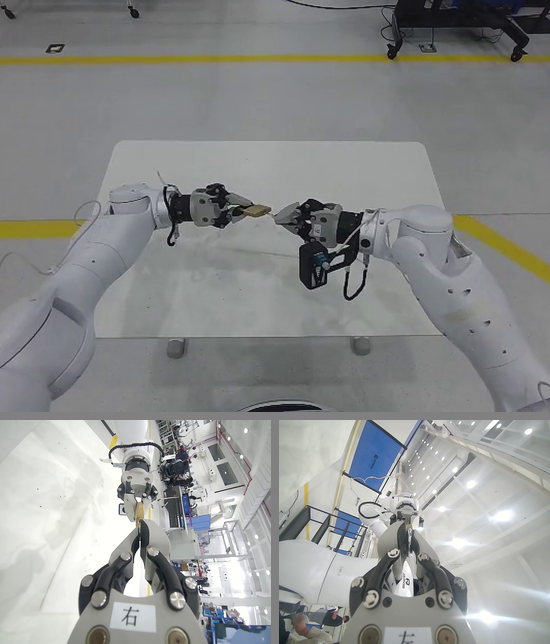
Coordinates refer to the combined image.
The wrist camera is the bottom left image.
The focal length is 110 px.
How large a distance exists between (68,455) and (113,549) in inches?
14.65

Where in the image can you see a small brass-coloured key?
(138, 523)

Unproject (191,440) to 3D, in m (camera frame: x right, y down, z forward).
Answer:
(3.119, -5.001, 5.223)

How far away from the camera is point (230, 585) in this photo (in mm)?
5162

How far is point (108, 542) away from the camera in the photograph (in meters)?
0.41

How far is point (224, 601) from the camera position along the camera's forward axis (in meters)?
5.12

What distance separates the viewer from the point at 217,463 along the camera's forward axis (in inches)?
222.81

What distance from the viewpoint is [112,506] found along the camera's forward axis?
464mm

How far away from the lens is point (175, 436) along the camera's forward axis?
16.322 ft

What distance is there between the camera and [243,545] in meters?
2.45

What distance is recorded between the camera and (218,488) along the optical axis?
18.428 feet

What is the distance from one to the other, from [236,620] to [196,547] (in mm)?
4360

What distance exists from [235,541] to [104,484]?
3455mm

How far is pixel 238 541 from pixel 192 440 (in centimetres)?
619.2

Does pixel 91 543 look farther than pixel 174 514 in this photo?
No

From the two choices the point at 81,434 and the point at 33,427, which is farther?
the point at 81,434

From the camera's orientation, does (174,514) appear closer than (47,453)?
No

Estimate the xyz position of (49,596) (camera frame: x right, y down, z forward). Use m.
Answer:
(-0.202, 0.152, 0.234)
